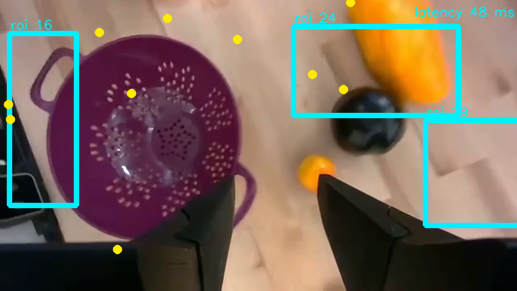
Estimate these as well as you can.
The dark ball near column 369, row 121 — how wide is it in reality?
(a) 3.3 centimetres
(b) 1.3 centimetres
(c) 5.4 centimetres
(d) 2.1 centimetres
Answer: (c) 5.4 centimetres
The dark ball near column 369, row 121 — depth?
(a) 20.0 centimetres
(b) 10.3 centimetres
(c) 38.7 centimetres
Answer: (a) 20.0 centimetres
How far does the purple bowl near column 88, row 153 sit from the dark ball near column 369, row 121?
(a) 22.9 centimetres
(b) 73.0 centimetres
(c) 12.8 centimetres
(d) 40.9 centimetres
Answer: (a) 22.9 centimetres
